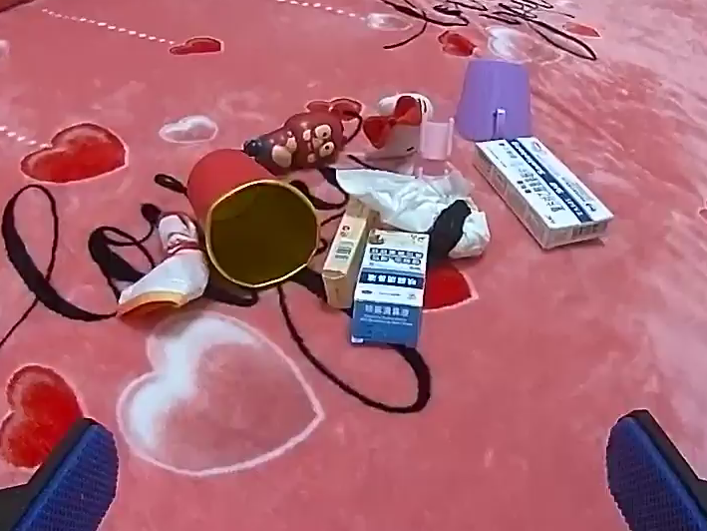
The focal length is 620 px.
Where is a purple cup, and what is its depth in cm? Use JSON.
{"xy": [493, 109], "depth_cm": 50.0}
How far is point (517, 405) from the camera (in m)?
0.31
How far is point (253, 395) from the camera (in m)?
0.30
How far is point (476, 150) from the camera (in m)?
0.47
